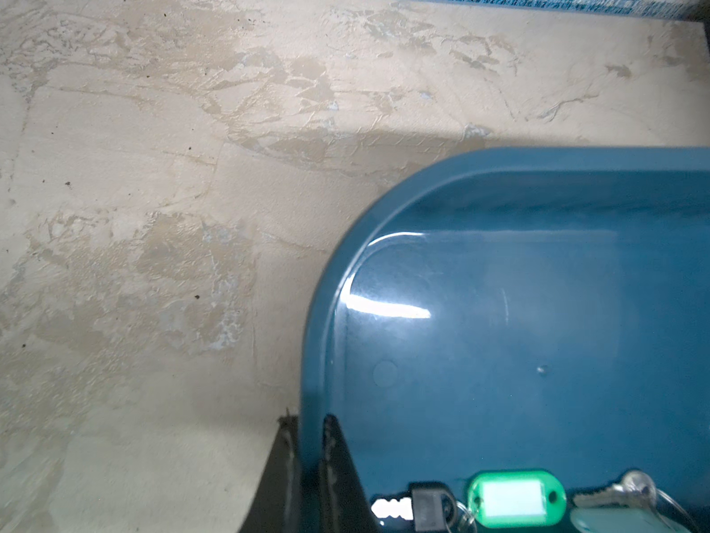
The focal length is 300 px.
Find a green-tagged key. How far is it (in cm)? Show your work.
Position in the image: (511, 498)
Opposite edges: (467, 501), (565, 497)
Size in pixels = sqrt((565 - 467)^2 + (501 - 497)^2) = 98 px
Physical size: about 4.6 cm
Distance = focal length * physical size / size in pixels = 300 * 4.6 / 98 = 14.1 cm
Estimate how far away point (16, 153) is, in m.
0.200
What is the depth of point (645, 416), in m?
0.147
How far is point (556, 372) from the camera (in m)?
0.145
